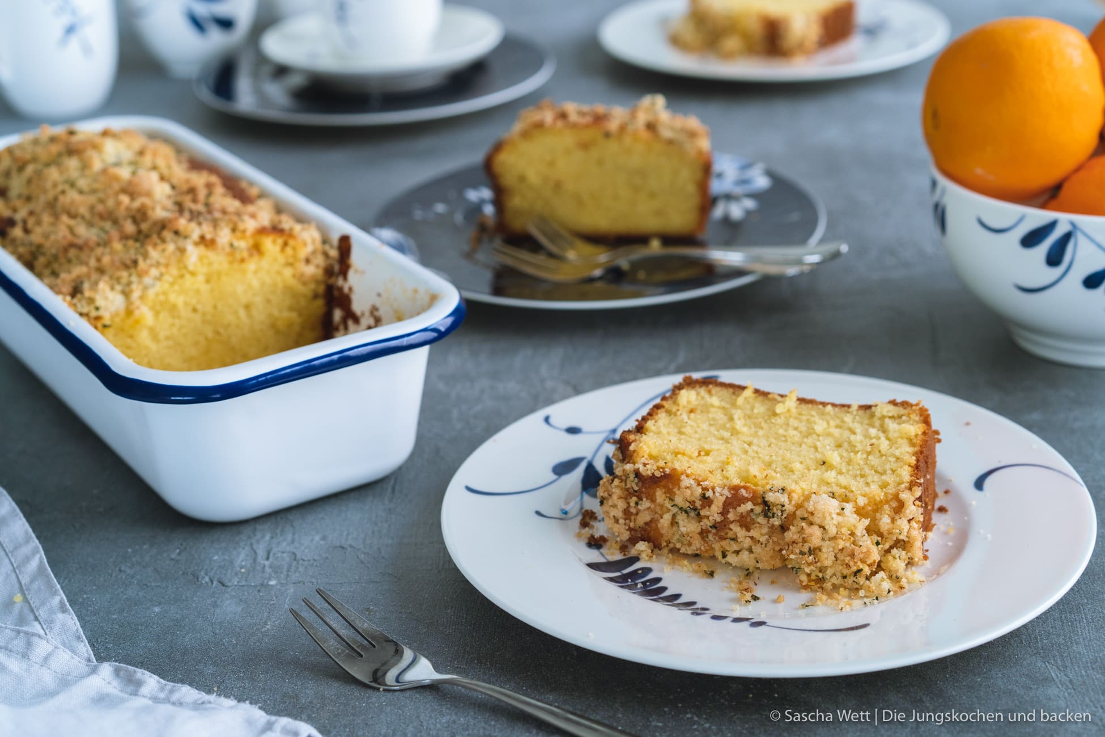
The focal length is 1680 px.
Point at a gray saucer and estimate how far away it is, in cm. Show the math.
Position in the image: (659, 282)
Endpoints: (383, 238), (824, 225)
Size in pixels = √((824 − 383)² + (238 − 225)²) = 441 px
Physical size ≈ 20.9 cm
Depth = focal length × physical size / size in pixels = 1680 × 20.9 / 441 = 79.6 cm
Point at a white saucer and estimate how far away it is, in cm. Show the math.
Position in the image: (697, 617)
Endpoints: (445, 537), (1091, 550)
Size in pixels = √((1091 − 445)² + (550 − 537)²) = 646 px
Physical size ≈ 20.4 cm
Depth = focal length × physical size / size in pixels = 1680 × 20.4 / 646 = 53.1 cm
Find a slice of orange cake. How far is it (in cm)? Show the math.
Position in the image: (778, 486)
Endpoints: (616, 463), (930, 503)
Size in pixels = √((930 − 616)² + (503 − 463)²) = 317 px
Physical size ≈ 10.2 cm
Depth = focal length × physical size / size in pixels = 1680 × 10.2 / 317 = 54.1 cm
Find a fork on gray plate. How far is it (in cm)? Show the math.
Position in the image: (630, 254)
Endpoints: (494, 258), (845, 251)
Size in pixels = √((845 − 494)² + (258 − 251)²) = 351 px
Physical size ≈ 15.6 cm
Depth = focal length × physical size / size in pixels = 1680 × 15.6 / 351 = 74.7 cm
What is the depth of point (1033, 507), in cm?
54.7
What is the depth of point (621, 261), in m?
0.758
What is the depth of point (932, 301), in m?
0.745
